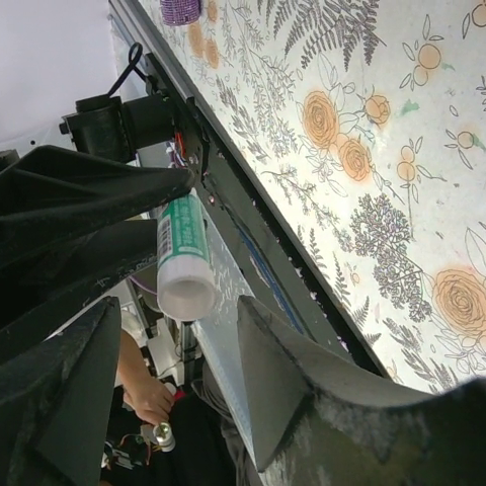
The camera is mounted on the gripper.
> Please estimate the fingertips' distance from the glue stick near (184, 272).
1.2 centimeters
